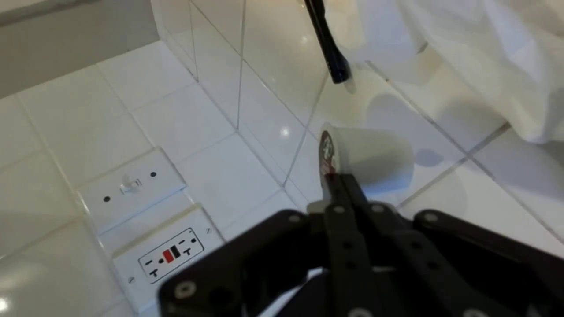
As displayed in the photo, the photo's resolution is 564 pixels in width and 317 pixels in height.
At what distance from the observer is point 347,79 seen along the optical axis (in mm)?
236

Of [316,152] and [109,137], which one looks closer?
[316,152]

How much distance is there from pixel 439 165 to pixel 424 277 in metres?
0.142

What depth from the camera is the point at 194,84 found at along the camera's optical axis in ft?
1.652

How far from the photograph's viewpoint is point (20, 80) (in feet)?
1.543

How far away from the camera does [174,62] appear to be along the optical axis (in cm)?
52.2

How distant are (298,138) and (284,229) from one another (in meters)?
0.233

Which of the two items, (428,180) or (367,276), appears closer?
(367,276)

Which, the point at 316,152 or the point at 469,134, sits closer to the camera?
the point at 469,134

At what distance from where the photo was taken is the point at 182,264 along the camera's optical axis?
37.0cm

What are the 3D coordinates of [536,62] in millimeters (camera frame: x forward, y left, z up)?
(108, -85, 33)

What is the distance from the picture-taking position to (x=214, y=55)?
0.407 m

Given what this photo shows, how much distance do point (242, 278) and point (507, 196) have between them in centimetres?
16.3

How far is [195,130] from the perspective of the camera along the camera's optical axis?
1.520ft

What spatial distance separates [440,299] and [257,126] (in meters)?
0.347

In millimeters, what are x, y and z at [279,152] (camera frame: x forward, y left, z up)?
(391, 5, 9)

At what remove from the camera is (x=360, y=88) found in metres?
0.230

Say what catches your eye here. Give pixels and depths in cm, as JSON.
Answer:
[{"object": "small pod", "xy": [379, 154], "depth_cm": 17.5}]
